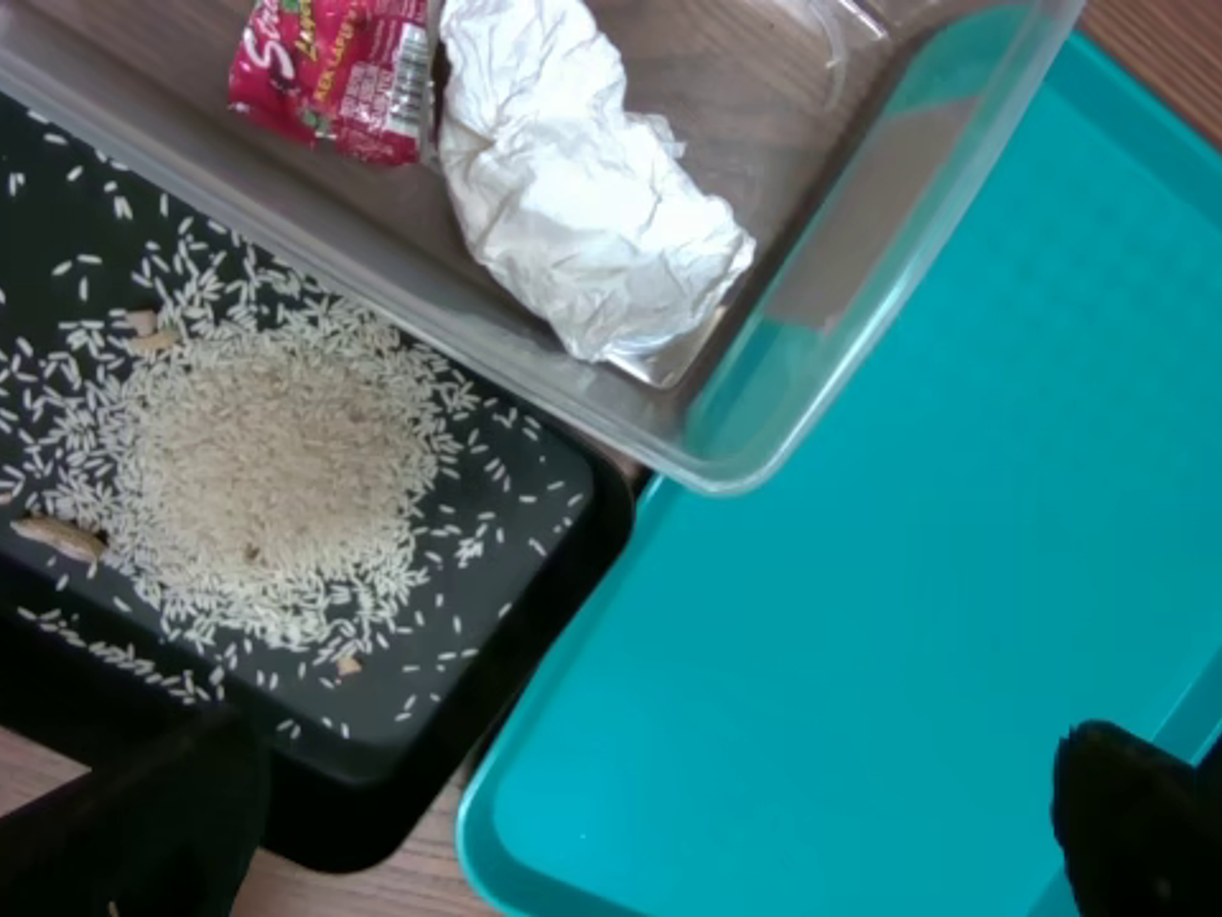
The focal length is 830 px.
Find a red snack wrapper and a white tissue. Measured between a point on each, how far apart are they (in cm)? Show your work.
Red snack wrapper: at (332, 64), depth ≈ 25.8 cm
White tissue: at (596, 233), depth ≈ 25.5 cm
Offset across the image ≈ 9.9 cm
Depth offset = 25.8 - 25.5 = 0.3 cm
Total distance = sqrt(offset across the image^2 + depth offset^2) = sqrt(9.9^2 + 0.3^2) = 9.9 cm
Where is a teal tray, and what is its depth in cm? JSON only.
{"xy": [1045, 546], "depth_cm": 36.5}
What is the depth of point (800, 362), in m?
0.246
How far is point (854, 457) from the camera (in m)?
0.339
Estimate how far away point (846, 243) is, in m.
0.262
